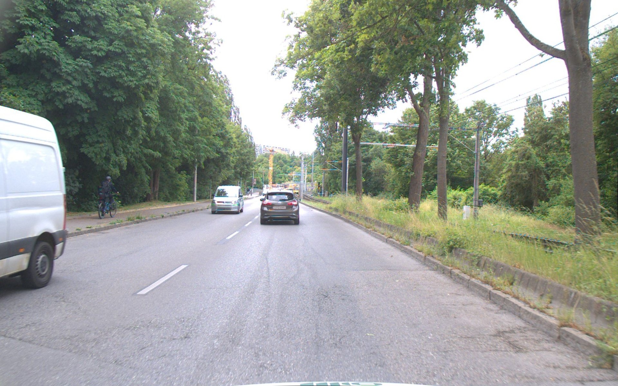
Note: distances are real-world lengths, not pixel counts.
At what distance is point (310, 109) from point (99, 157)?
41.7ft

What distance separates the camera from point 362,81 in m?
22.3

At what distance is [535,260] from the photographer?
768 cm

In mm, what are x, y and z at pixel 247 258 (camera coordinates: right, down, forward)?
(-1504, 1478, 11767)

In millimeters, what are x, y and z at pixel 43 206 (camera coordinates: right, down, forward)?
(-4175, 239, 8024)

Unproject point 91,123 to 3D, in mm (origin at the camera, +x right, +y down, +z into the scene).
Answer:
(-10167, -2891, 23765)

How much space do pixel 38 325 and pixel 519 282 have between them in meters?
6.40

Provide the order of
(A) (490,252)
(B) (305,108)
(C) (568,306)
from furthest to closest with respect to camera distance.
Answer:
(B) (305,108) → (A) (490,252) → (C) (568,306)

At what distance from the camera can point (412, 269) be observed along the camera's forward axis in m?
10.3

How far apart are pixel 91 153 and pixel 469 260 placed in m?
19.0

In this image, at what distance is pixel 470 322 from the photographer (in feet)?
20.1

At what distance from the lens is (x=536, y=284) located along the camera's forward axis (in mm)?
7157

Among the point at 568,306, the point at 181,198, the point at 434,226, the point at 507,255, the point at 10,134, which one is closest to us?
the point at 568,306

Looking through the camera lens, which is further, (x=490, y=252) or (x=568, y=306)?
(x=490, y=252)

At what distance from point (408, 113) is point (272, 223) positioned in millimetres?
47627

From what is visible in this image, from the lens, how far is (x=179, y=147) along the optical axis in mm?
40042

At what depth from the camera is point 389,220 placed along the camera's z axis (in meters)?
18.8

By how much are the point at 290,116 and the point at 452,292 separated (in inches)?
955

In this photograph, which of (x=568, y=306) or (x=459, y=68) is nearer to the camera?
(x=568, y=306)

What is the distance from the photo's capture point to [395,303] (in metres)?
7.20

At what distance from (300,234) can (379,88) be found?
28.5ft

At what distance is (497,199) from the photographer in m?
47.8

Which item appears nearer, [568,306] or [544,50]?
[568,306]
